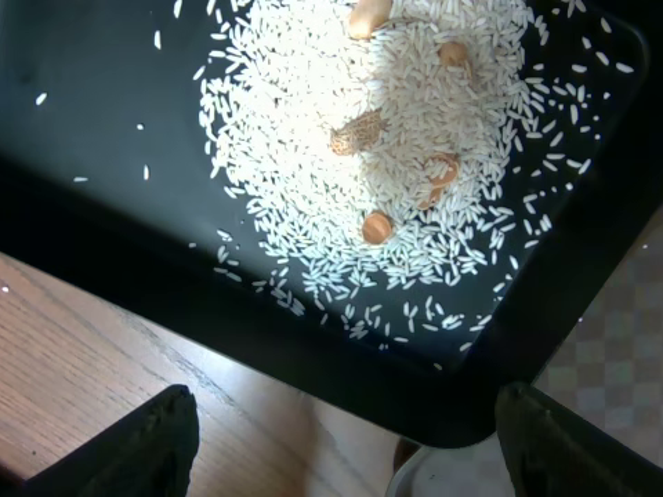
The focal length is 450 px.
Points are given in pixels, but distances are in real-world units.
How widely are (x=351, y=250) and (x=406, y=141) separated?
0.053 metres

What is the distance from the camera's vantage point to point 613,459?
6.0cm

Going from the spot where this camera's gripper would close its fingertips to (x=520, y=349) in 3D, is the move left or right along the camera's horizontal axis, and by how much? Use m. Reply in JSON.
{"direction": "right", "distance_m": 0.075}

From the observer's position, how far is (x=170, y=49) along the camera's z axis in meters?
0.183

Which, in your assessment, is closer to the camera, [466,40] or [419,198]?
[466,40]

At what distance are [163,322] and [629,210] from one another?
17.7 centimetres

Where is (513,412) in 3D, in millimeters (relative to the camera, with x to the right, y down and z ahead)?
(36, 32, 87)

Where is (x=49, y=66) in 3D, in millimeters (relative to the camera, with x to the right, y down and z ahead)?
(-119, -77, 191)

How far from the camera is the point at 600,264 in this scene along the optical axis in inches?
6.24

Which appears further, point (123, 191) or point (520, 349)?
point (123, 191)

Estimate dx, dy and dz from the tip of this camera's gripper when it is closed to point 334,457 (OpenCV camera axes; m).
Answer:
(0.000, 0.078, 0.144)

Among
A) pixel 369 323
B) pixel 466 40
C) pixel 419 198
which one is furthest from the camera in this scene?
pixel 369 323

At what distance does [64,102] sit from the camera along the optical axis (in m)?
0.195

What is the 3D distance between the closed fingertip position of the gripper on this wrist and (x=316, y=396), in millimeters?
83

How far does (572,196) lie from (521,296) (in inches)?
1.83

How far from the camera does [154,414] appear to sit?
0.078 meters

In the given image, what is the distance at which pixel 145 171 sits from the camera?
0.200 metres

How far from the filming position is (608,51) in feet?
0.546

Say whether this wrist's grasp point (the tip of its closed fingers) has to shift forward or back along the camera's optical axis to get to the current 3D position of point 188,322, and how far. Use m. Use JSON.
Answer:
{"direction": "forward", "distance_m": 0.085}

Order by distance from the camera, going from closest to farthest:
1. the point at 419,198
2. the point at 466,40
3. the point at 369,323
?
1. the point at 466,40
2. the point at 419,198
3. the point at 369,323

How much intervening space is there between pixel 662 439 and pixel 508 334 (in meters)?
0.103

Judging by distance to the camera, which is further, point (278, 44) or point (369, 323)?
point (369, 323)

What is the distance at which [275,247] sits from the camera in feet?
0.666

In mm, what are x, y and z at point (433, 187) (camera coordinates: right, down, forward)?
(42, -25, 185)

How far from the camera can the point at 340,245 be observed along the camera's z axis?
0.652ft

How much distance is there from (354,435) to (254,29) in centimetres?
19.7

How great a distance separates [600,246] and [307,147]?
11.9 centimetres
